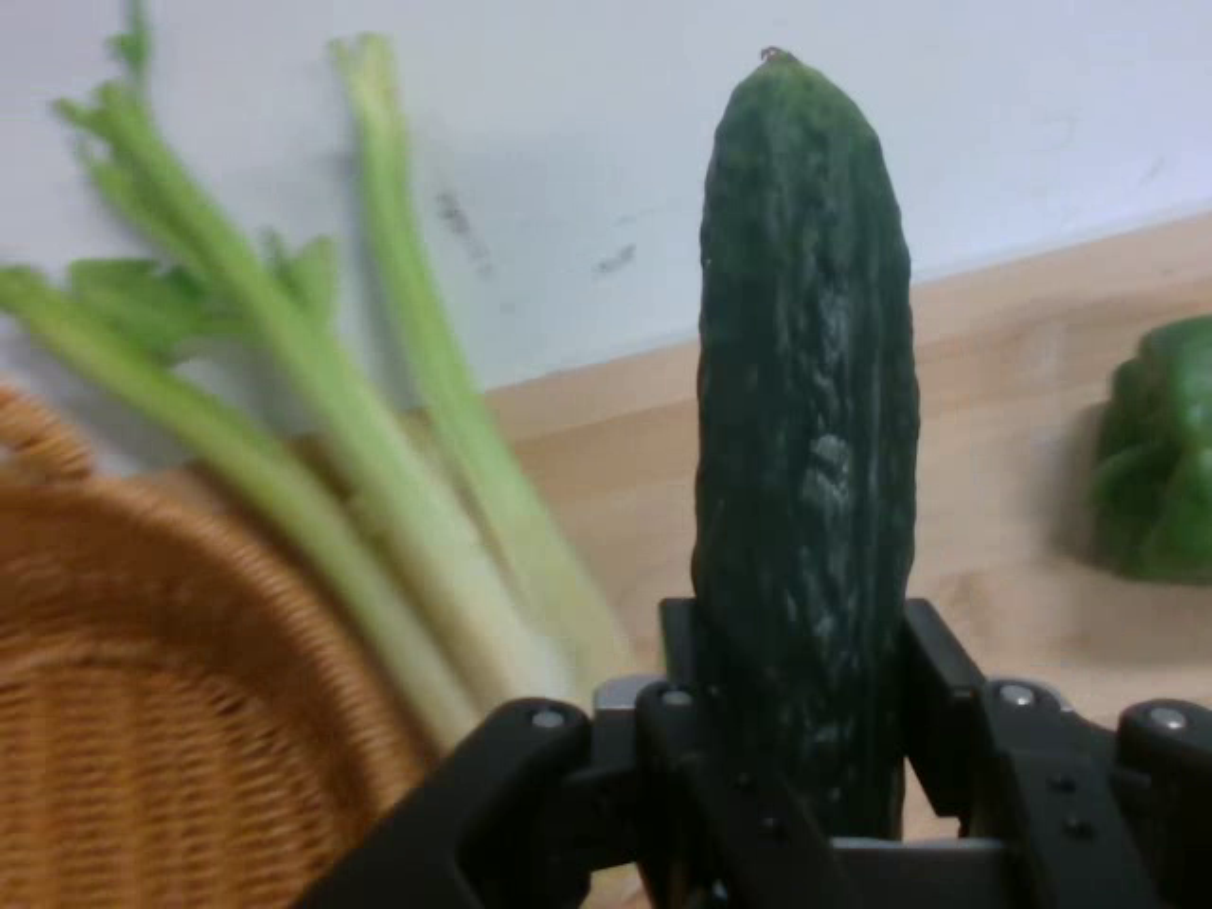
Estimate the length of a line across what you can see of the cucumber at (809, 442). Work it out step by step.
Actual span ≈ 2.9 cm
Edges: (701, 439), (915, 445)
Apparent span = √((915 − 701)² + (445 − 439)²) = 214 px
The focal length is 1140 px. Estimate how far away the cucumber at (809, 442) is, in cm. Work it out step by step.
Distance from the camera = focal length × actual span / apparent span = 1140 × 2.9 / 214 = 15.4 cm
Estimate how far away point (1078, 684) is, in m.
0.323
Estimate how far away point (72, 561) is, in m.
0.340
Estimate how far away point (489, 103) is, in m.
0.410
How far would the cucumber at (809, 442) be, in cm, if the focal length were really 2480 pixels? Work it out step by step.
Distance from the camera = focal length × actual span / apparent span = 2480 × 2.9 / 214 = 33.6 cm
